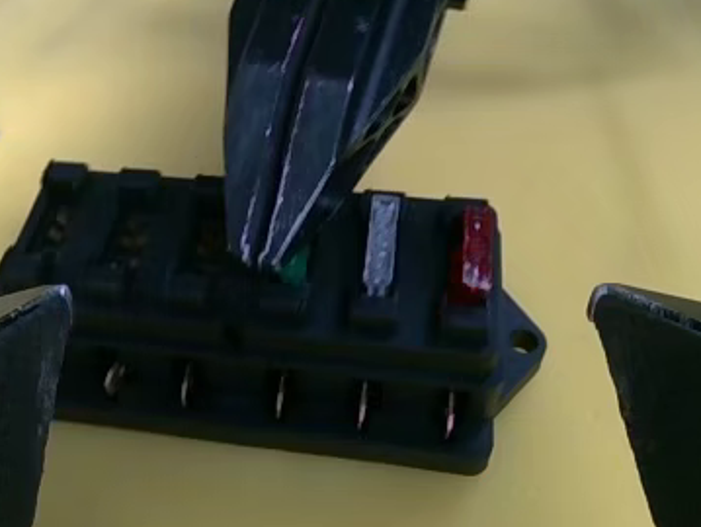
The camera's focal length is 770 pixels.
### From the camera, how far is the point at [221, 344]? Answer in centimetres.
12.6

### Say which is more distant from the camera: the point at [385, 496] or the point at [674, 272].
point at [674, 272]

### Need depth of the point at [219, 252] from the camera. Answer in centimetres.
13.1

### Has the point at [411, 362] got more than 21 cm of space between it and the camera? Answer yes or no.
No.

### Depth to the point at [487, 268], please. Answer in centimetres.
12.8

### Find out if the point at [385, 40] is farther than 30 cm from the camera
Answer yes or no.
No.

